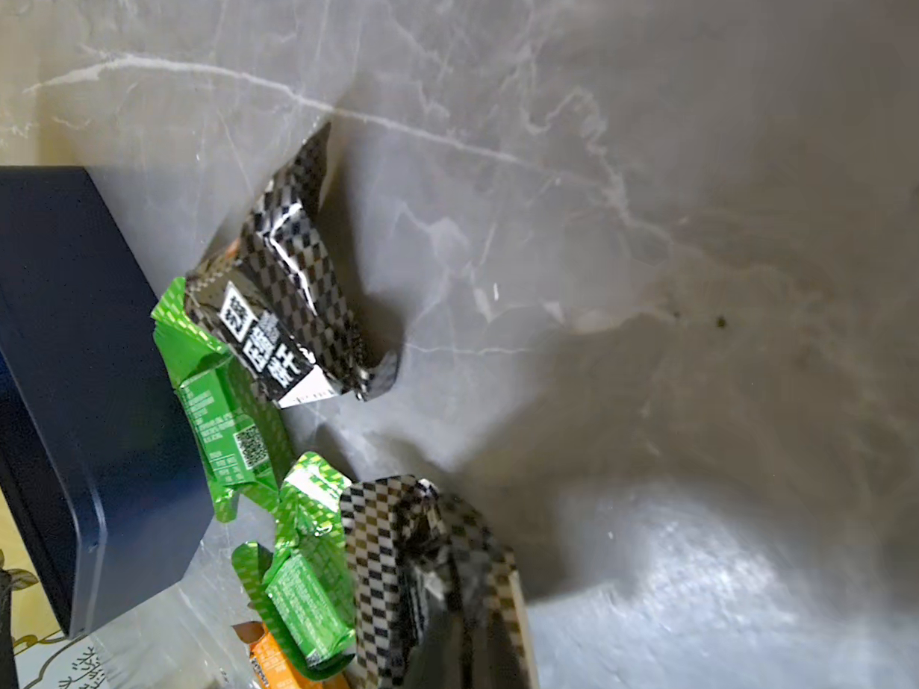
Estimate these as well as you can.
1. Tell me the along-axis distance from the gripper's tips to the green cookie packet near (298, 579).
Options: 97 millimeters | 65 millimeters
65 millimeters
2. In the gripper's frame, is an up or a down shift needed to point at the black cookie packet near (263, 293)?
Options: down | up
up
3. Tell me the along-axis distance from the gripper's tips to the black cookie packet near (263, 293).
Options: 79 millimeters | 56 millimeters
56 millimeters
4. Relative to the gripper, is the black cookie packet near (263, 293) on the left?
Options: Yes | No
Yes
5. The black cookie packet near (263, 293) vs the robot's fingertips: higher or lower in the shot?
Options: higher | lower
higher
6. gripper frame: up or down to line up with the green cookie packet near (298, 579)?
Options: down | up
down
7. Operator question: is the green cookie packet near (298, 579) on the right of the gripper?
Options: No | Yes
No
